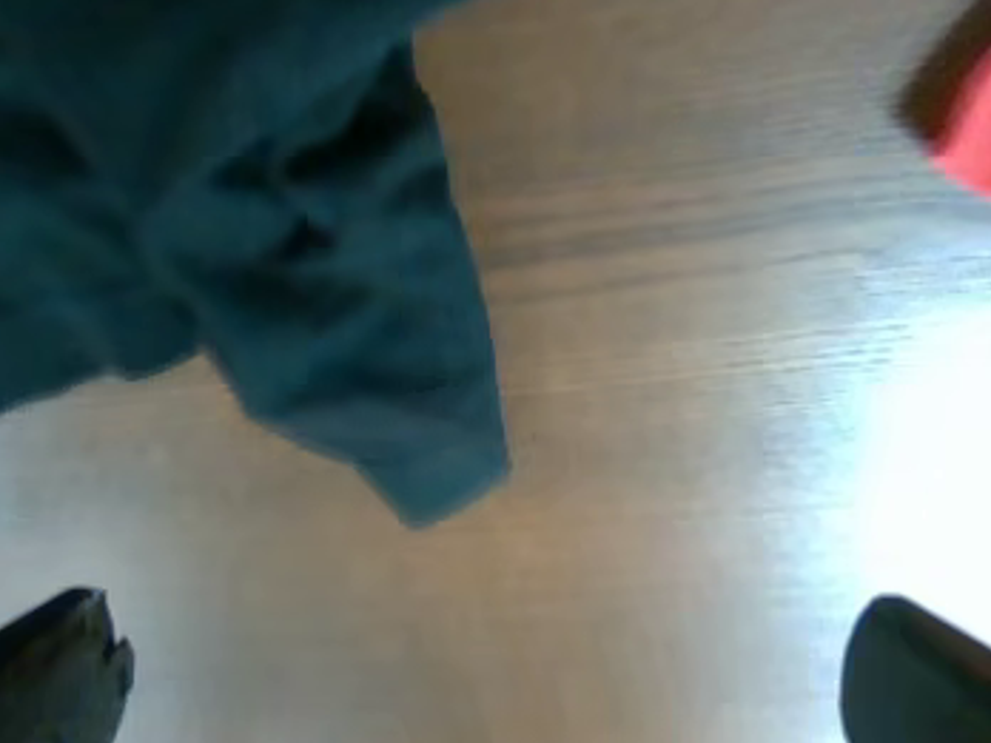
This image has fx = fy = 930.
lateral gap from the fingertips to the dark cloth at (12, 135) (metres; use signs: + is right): -0.118
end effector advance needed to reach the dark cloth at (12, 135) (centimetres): 15.4
